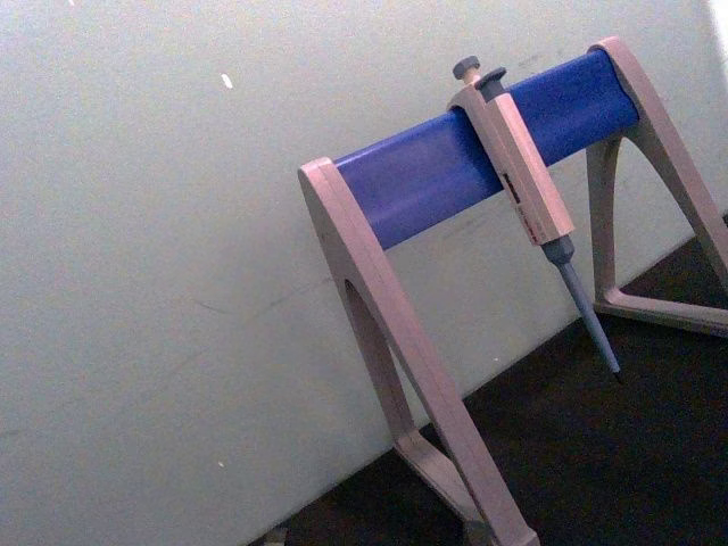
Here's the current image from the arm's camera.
1. How far is the surface at (213, 521) from me, looking through this camera? Answer in centimetres.
39.0 centimetres
2. Camera-to-surface at (207, 455) range? Answer in centimetres.
37.8 centimetres
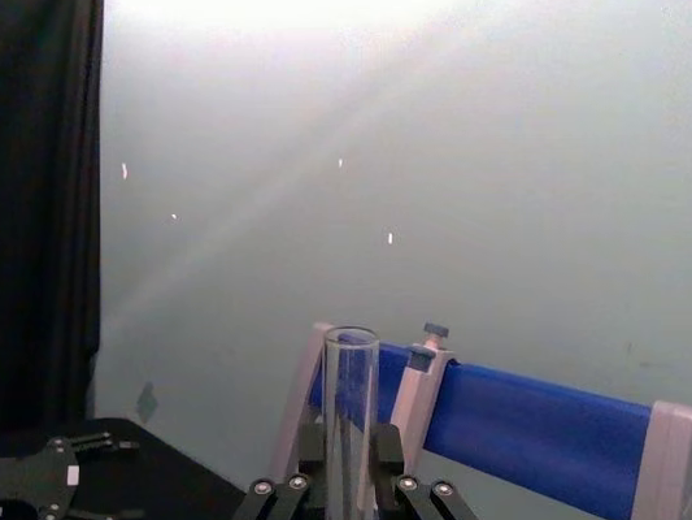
3. How far is the surface at (49, 371) from me, looking through this camera? Answer in centimetres.
91.6 centimetres
4. Camera-to-surface at (322, 221) range? Answer in centimetres.
60.9 centimetres
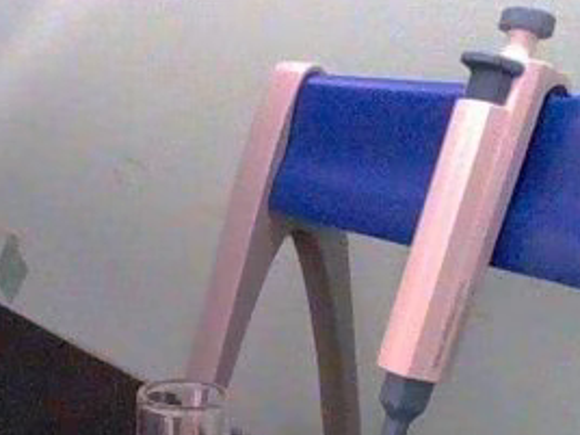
5. How far is the surface at (24, 332) from me, looking through this camera? Answer in centimetres.
79.3 centimetres
6. Camera-to-surface at (498, 189) range? Answer in centimetres.
31.6 centimetres
